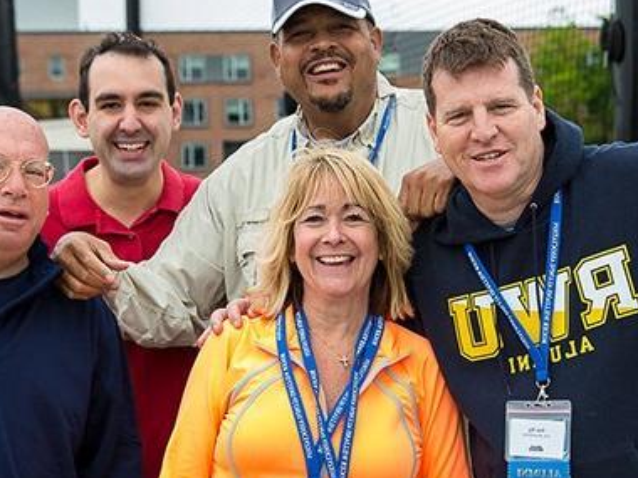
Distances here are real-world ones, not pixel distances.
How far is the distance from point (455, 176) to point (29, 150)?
3.06ft

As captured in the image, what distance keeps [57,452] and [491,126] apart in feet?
3.84

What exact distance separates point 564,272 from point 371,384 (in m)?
0.48

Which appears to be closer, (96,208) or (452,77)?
(452,77)

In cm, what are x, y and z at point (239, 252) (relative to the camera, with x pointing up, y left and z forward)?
(-4, 21, 332)

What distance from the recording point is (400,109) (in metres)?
3.51

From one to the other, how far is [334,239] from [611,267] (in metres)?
0.59

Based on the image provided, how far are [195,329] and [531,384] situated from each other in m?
1.05

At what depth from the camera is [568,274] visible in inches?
101

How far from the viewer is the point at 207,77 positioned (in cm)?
647

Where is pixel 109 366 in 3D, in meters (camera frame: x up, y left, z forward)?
(-0.29, 0.47, 2.89)

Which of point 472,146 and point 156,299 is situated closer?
point 472,146

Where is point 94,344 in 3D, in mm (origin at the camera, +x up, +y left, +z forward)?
(-241, 503, 2874)

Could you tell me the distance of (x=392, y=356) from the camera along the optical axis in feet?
8.75

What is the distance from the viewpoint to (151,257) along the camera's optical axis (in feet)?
11.4

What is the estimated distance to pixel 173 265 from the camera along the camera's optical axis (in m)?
3.30

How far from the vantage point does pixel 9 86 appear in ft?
19.9

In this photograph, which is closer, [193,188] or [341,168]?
[341,168]

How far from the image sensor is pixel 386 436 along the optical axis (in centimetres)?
260

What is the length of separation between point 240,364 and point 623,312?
82 cm

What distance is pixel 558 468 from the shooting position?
8.13 feet
